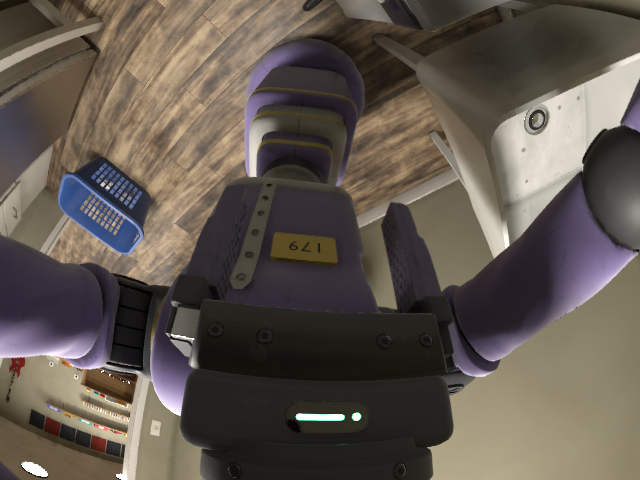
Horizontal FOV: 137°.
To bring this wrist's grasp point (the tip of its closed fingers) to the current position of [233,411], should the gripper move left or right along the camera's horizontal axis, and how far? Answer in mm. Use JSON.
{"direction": "left", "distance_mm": 18}

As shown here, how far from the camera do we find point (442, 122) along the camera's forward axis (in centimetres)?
48.5

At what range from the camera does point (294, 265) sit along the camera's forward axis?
0.244 meters

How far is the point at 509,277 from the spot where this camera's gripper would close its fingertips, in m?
0.144

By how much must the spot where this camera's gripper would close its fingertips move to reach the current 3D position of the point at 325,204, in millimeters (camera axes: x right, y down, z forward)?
(8, -29, 212)

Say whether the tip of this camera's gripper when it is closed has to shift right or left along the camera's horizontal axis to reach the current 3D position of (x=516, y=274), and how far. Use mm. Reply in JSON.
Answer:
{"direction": "right", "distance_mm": 137}

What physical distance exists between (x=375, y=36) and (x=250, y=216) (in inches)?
35.22

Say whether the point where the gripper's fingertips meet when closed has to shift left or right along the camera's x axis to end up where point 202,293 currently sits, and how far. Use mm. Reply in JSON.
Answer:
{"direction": "left", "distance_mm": 36}

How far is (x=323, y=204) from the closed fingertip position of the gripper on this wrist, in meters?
0.214

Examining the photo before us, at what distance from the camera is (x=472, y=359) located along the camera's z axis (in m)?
0.176

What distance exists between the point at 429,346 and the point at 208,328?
2.37 inches

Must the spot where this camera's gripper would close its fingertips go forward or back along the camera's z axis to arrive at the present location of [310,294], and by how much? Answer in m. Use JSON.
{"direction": "forward", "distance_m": 0.079}

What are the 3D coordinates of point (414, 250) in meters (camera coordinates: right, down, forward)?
(0.039, 0.004, 0.105)

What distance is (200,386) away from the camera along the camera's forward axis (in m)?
0.051

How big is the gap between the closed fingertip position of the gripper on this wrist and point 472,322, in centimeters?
15.3

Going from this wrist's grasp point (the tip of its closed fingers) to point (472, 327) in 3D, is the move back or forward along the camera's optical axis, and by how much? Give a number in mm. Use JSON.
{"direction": "forward", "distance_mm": 48}

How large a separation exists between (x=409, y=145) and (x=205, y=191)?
1.062 meters

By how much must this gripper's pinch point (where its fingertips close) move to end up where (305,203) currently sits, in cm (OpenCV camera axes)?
(-1.7, -3.0, 20.7)

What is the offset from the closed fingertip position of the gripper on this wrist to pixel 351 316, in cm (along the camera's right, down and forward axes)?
(1.0, 3.8, -5.8)

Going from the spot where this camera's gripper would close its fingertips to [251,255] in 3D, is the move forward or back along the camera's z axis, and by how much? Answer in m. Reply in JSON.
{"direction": "forward", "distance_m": 0.110}
